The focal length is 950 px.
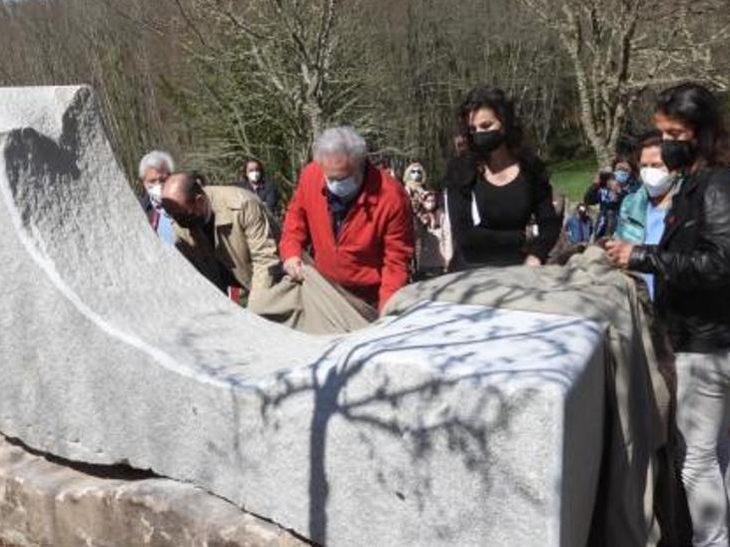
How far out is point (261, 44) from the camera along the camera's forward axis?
11.8 metres

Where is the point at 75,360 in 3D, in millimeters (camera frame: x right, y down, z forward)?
(-1052, 319, 3359)

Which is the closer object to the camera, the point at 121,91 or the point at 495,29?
the point at 121,91

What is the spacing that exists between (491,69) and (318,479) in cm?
2311

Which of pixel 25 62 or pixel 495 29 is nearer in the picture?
pixel 25 62

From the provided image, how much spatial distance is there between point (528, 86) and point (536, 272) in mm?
23803

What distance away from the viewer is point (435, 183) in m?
23.7

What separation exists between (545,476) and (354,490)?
607 mm

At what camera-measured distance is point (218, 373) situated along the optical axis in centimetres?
311

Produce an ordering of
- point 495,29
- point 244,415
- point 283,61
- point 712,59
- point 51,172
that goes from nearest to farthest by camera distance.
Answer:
point 244,415, point 51,172, point 283,61, point 712,59, point 495,29

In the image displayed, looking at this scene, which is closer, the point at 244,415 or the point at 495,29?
the point at 244,415

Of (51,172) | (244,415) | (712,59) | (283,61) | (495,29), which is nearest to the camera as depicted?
(244,415)

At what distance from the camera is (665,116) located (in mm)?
3217

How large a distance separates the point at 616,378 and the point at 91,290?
1845mm

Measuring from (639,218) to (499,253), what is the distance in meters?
0.63

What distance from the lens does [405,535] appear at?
278cm

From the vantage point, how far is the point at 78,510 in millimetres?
3381

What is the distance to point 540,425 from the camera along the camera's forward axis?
2.51 metres

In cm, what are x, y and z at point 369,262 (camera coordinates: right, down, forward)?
(2, -5, 434)

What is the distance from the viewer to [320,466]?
2.88 m

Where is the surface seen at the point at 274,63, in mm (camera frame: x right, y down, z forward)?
(-1280, -2957, 13243)

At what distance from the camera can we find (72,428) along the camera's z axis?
11.3 ft

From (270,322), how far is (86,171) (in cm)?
99
